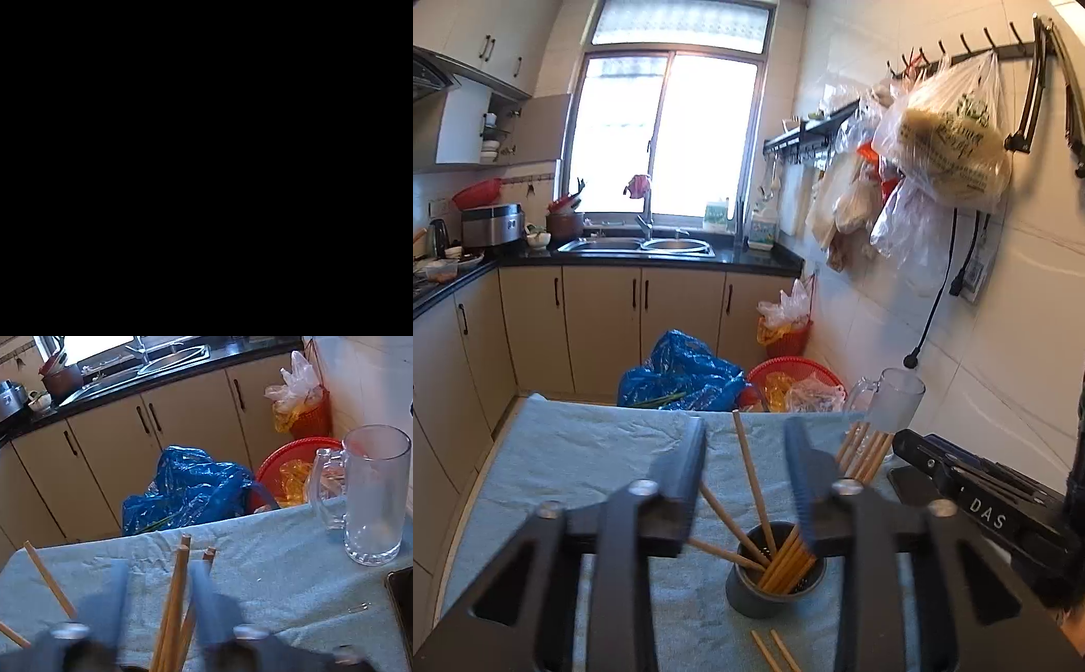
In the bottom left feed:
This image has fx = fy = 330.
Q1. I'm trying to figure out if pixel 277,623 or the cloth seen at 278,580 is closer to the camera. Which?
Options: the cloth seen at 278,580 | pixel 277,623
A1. pixel 277,623

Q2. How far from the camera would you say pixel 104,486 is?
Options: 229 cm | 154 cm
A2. 154 cm

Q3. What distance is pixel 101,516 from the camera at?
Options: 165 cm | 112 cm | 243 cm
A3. 165 cm

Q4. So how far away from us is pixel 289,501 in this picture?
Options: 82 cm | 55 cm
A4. 82 cm

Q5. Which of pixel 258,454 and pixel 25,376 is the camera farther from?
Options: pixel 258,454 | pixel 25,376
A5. pixel 25,376

